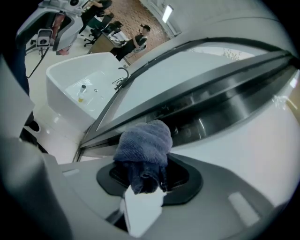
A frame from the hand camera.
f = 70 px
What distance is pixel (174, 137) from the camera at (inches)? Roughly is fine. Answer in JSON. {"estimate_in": 7}
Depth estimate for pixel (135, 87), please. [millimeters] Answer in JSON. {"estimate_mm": 942}
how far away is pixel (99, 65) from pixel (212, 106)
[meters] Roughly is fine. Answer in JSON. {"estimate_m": 1.87}
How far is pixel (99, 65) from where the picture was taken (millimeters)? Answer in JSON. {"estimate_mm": 1084}
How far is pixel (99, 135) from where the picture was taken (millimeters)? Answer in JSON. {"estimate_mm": 397}
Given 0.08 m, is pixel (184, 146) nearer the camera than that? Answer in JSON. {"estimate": false}
